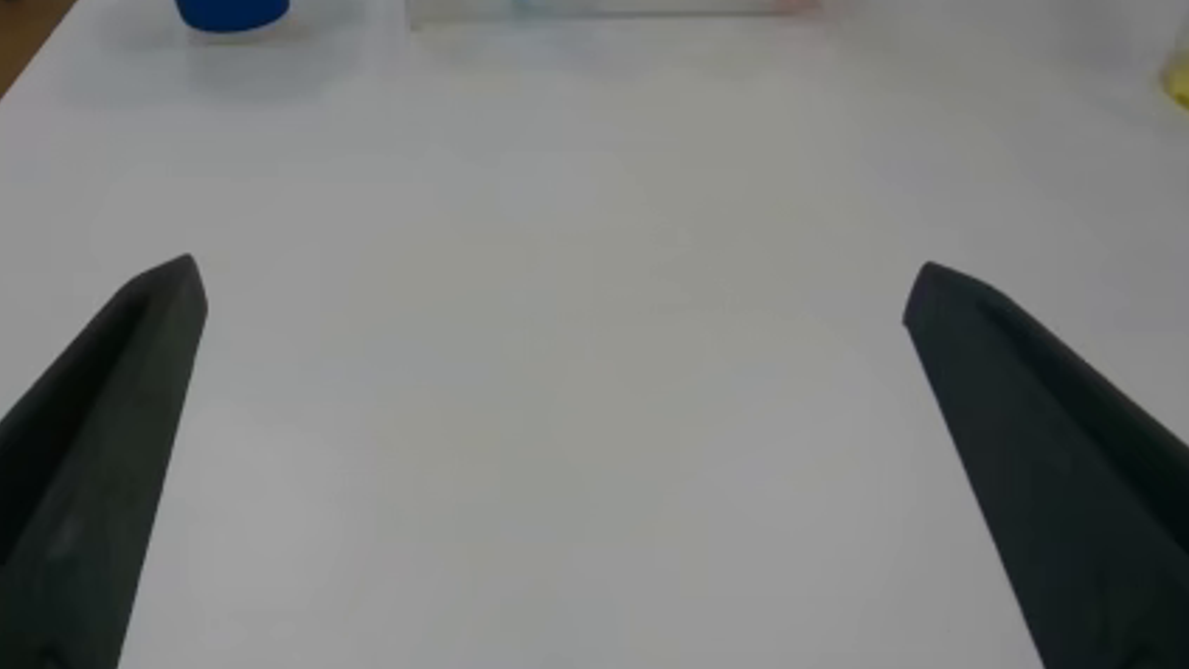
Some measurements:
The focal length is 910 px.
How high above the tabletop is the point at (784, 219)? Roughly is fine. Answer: It's 0.00 m up.
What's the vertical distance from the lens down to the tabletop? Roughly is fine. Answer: It's 0.22 m up.
